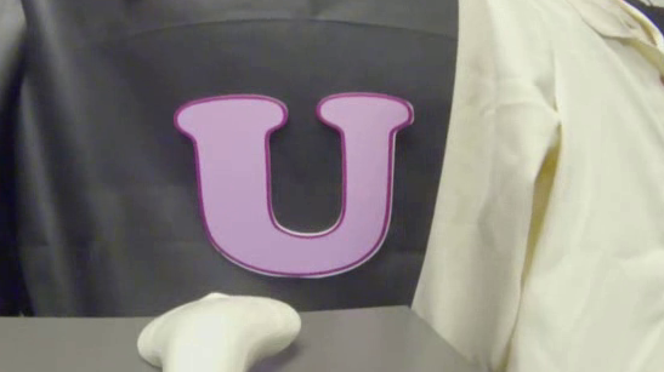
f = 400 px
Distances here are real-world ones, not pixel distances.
What is the direct line distance between the spot at (160, 56) and the spot at (546, 233)? about 20.3 in
camera to the spot at (441, 70) distance pls about 22.3 in
what is distance of the spot at (470, 87) to the camera about 10.3 in
Which sits further from the lens, the spot at (481, 110) or the spot at (250, 291)? the spot at (250, 291)
